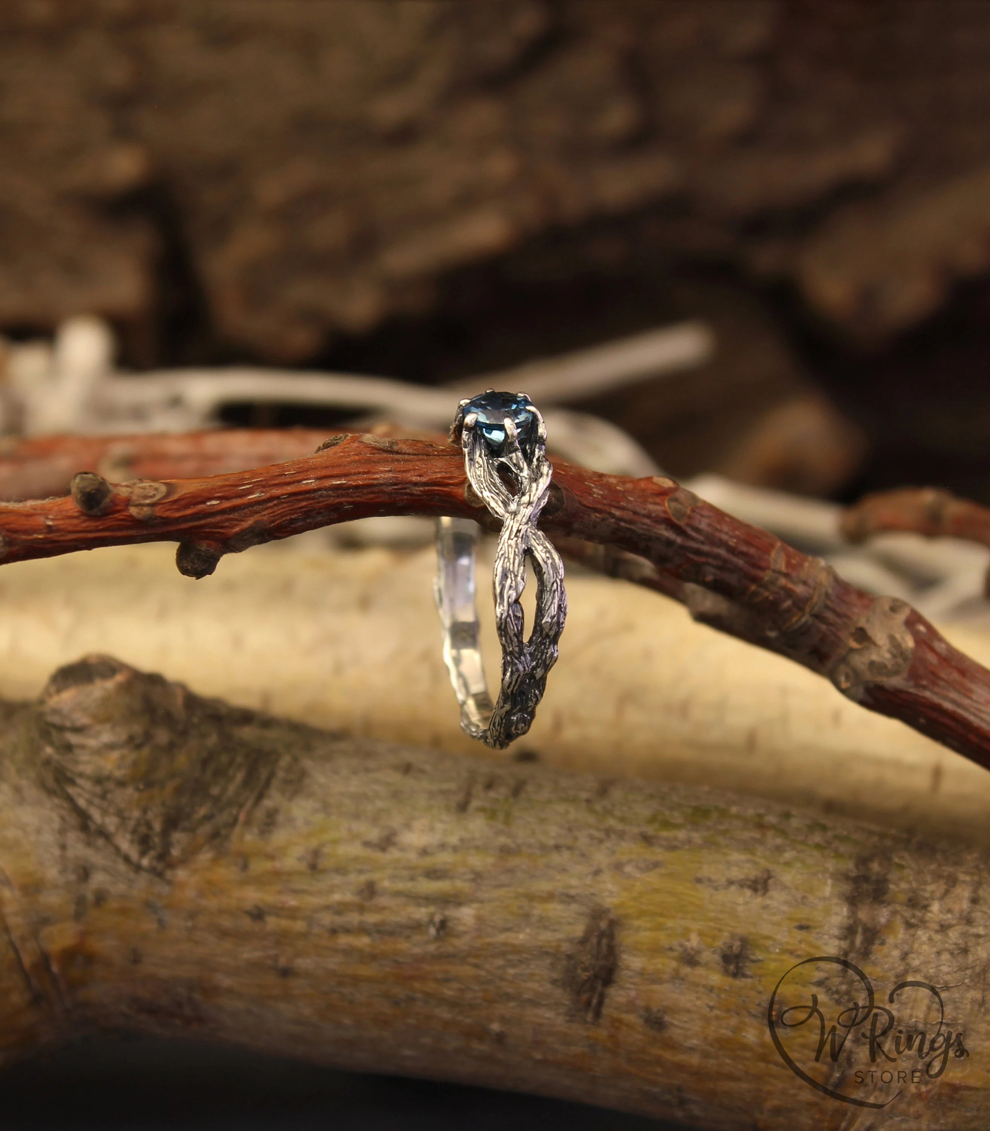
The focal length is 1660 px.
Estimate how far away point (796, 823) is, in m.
0.117
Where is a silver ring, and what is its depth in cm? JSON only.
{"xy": [519, 508], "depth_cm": 10.4}
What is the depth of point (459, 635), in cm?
13.0
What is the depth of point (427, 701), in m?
0.142
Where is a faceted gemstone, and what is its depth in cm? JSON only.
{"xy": [497, 420], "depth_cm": 10.7}
